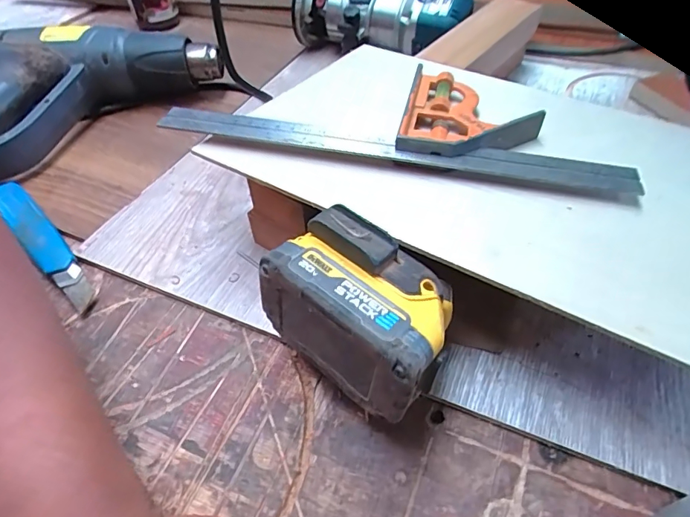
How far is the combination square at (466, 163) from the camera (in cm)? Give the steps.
Opposite edges: (158, 120), (645, 191)
Actual size ≈ 34.5 cm
Apparent size = √((645 − 158)² + (191 − 120)²) = 492 px
Focal length ≈ 450 px
Distance from the camera = focal length × actual size / apparent size = 450 × 34.5 / 492 = 31.6 cm
